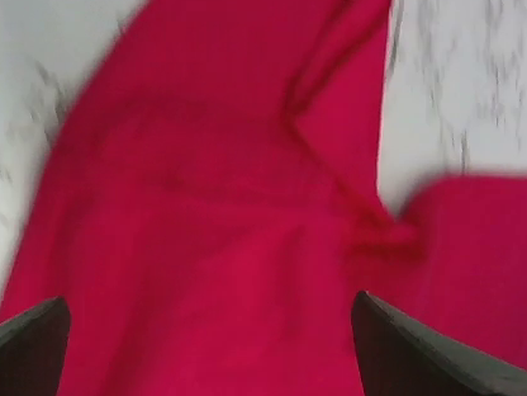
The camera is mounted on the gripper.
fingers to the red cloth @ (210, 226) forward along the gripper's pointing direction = 10.2 centimeters
